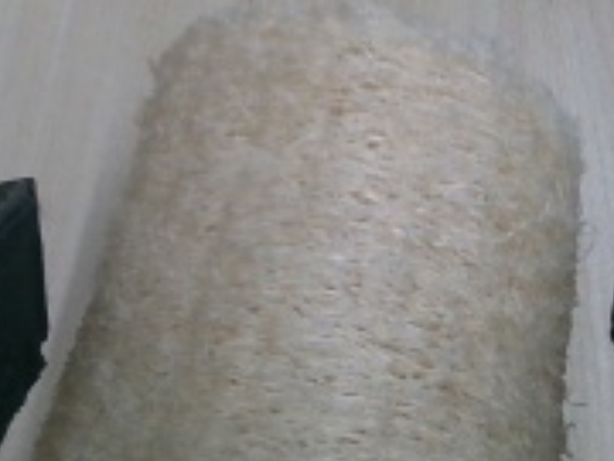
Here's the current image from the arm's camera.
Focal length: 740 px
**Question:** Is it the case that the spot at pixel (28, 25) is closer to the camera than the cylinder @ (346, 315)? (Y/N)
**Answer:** N.

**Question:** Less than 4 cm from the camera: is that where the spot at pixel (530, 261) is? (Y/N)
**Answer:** N.

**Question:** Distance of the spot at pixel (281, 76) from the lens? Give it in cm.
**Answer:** 8.5 cm.

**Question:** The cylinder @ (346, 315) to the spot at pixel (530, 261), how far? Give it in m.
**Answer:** 0.025 m.

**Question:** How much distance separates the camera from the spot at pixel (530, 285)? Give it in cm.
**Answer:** 8.6 cm.

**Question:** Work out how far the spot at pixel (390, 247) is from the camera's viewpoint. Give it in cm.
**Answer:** 7.9 cm.

